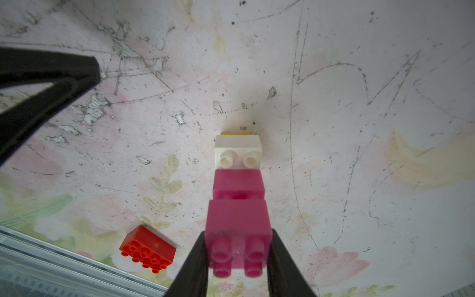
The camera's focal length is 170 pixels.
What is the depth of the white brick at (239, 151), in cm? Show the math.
Physical span ≈ 3.2 cm
Opposite edges: (214, 151), (262, 151)
Apparent span = 262 - 214 = 48 px
Distance from the camera = focal length * physical span / apparent span = 170 * 3.2 / 48 = 11.3 cm
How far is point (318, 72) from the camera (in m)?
0.143
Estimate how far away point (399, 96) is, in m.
0.153
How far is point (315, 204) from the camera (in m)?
0.211
